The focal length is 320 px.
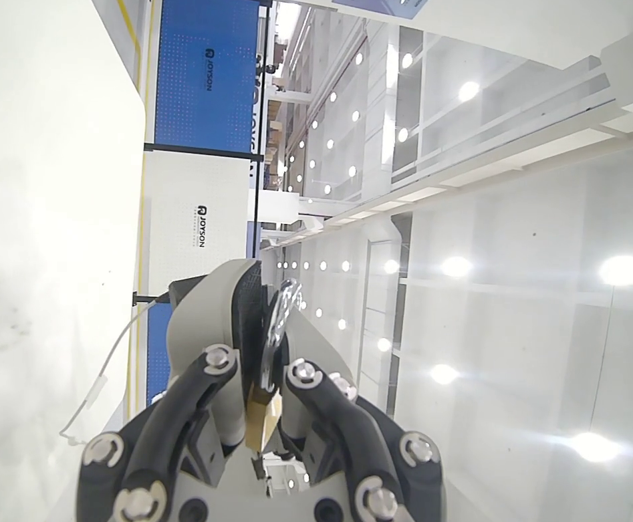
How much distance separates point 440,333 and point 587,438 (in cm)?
292.5

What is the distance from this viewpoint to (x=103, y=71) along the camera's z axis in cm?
39.1

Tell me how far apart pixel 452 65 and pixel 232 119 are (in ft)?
17.070

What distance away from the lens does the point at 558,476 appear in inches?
206.91

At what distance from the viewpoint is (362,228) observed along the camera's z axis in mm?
9102

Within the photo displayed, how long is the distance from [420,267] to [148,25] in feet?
21.918

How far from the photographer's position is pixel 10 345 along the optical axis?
8.57 inches

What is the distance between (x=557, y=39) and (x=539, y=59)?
0.468 metres

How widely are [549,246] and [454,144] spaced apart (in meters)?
2.542

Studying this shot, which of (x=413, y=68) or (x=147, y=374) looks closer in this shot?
(x=147, y=374)

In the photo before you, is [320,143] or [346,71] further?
[320,143]

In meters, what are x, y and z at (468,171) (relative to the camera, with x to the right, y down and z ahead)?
(2.786, -1.641, 6.472)

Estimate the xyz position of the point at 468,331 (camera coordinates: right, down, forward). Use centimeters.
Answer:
(305.6, 144.1, 677.1)

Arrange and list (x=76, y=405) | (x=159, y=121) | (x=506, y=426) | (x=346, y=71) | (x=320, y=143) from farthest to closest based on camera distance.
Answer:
(x=320, y=143), (x=346, y=71), (x=506, y=426), (x=159, y=121), (x=76, y=405)

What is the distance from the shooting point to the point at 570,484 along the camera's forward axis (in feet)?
16.760

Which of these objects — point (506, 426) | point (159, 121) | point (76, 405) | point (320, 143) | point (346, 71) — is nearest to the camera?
point (76, 405)

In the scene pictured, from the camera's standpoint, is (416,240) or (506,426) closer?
(506,426)

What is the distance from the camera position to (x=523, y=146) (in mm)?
5876

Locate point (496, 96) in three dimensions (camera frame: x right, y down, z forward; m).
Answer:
(3.098, -2.838, 6.121)

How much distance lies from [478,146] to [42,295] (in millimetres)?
7318

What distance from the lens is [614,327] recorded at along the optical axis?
5.036m

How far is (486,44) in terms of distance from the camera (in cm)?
398.4

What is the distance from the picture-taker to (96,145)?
38.4 cm
